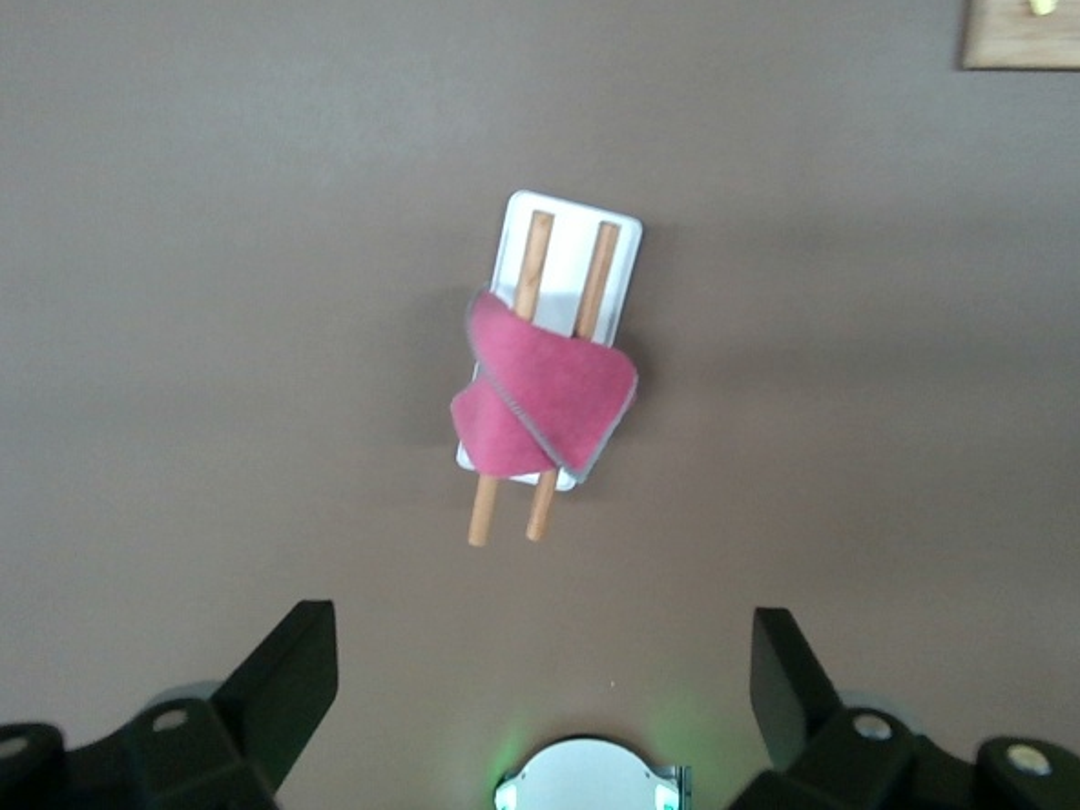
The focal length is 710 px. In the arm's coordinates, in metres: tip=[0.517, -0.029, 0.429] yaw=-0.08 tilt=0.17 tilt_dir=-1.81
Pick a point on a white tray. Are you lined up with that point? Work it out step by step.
White tray: at (577, 221)
Going straight down, the gripper lands at: (586, 350)
Offset right in the image ≈ -0.009 m
Offset up in the image ≈ 0.080 m
Image right, in the arm's axes = (cos(yaw), sin(yaw)) = (cos(-0.08), sin(-0.08)) = (0.997, -0.080)
Image up, in the arm's axes = (-sin(yaw), cos(yaw)) = (0.080, 0.997)
Move = offset right × image right + offset up × image up = -0.009 × (0.997, -0.080) + 0.080 × (0.080, 0.997) = (-0.003, 0.080) m
New position = tip + move = (0.517, -0.029) + (-0.003, 0.080) = (0.514, 0.051) m
Distance to move = √((-0.003)² + 0.080²) = 0.080 m
Lined up (within 0.02 m)? 0.080 ≥ 0.02, so no
